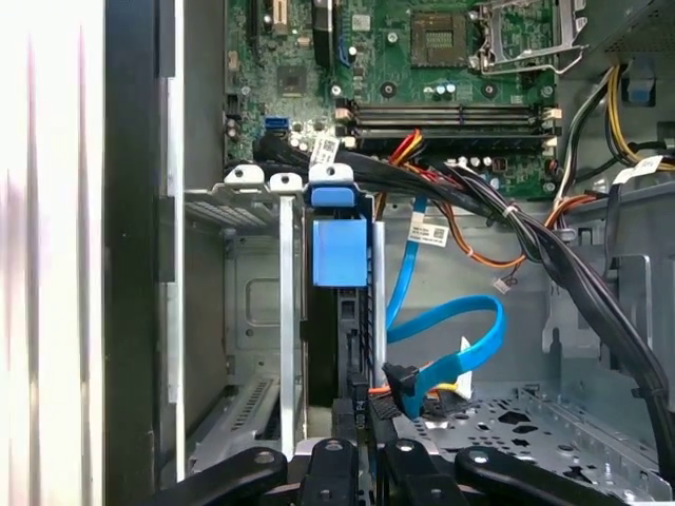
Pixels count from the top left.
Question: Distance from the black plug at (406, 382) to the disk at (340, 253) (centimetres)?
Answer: Roughly 5.4 centimetres.

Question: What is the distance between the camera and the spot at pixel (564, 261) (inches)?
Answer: Roughly 8.7 inches.

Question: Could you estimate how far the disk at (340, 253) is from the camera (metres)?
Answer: Roughly 0.165 metres.

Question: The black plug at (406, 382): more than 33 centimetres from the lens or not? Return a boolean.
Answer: False

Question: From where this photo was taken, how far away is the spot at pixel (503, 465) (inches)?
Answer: Roughly 4.1 inches.

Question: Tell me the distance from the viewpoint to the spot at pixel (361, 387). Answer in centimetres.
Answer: Roughly 16.4 centimetres.

